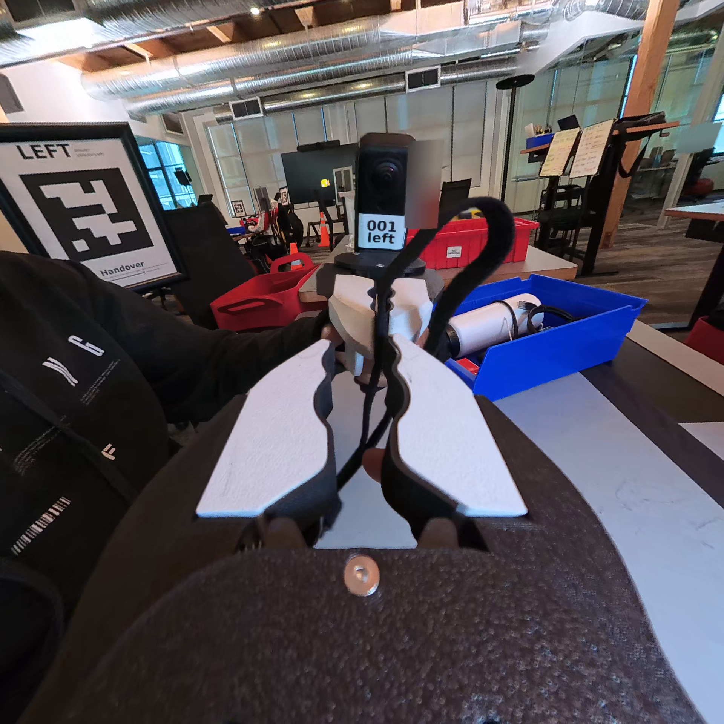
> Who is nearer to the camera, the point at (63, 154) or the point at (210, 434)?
point at (210, 434)
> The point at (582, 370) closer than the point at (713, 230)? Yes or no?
Yes
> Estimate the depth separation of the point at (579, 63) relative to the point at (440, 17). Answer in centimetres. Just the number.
91.2
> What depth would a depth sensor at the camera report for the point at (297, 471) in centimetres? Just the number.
7.0
